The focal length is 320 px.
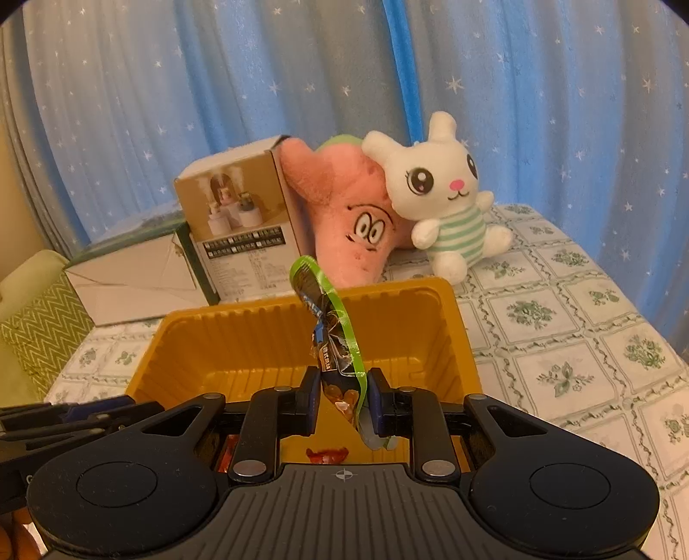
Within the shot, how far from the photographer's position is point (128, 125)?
2.019 ft

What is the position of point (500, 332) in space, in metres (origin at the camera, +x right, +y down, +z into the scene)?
(0.151, 0.033, 0.283)

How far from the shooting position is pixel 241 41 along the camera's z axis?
0.46 m

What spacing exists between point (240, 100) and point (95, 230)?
0.83m

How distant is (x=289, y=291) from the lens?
1.376ft

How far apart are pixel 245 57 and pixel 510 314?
0.63 meters

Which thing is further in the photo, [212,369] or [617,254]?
[617,254]

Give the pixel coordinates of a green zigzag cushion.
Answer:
(38,318)

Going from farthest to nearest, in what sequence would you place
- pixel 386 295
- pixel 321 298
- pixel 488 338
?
pixel 488 338 > pixel 386 295 > pixel 321 298

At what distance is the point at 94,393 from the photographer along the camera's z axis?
31.9 cm

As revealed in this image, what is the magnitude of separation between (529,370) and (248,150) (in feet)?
1.23

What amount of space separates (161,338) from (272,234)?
0.18 m

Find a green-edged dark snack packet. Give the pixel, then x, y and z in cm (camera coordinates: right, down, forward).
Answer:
[331,344], at (-0.5, 2.2, 14.9)

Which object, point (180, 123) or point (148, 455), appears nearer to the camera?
point (148, 455)

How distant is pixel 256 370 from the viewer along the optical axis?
0.994ft

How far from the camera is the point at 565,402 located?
20.6 cm

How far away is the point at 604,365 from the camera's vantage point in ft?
0.71

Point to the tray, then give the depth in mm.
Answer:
(241, 327), 282 mm

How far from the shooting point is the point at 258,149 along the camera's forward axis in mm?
336

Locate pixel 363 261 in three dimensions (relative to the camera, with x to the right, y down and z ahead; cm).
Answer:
(2.1, -3.9, 34.6)
